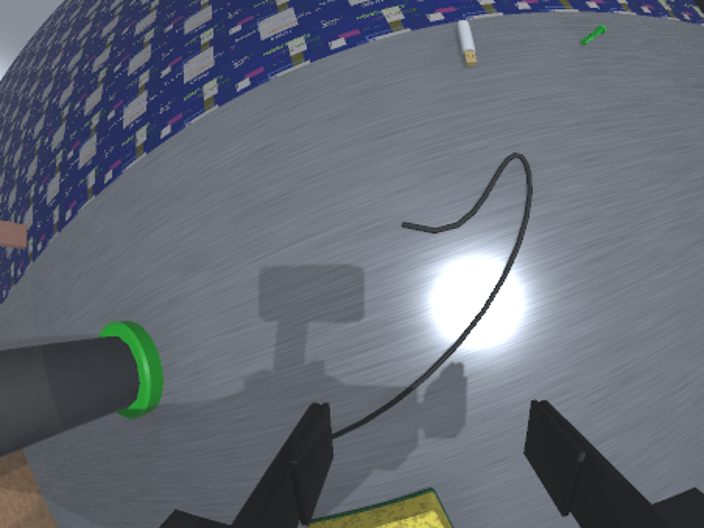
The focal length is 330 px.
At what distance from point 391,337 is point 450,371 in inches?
1.84

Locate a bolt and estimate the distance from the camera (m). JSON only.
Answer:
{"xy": [594, 35], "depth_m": 0.202}

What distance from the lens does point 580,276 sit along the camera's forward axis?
195 millimetres

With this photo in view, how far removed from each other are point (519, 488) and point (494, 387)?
0.294 ft

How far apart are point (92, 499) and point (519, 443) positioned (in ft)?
1.72

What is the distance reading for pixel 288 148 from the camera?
24.9 centimetres

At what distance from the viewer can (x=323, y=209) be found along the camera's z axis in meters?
0.24

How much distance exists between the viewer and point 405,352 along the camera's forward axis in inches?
8.46

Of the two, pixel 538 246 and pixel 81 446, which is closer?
pixel 538 246

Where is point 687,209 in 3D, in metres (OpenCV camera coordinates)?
(0.280, -0.059, 0.176)

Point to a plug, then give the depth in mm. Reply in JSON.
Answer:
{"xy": [466, 42], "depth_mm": 218}

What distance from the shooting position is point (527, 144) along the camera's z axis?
21.3cm

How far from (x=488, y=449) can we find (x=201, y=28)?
71.28 inches

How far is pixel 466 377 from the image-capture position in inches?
8.05

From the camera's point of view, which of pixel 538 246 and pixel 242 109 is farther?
pixel 242 109

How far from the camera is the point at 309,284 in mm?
234

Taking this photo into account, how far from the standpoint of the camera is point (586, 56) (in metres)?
0.21

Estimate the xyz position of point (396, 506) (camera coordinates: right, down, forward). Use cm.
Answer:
(2.6, 17.2, 19.1)
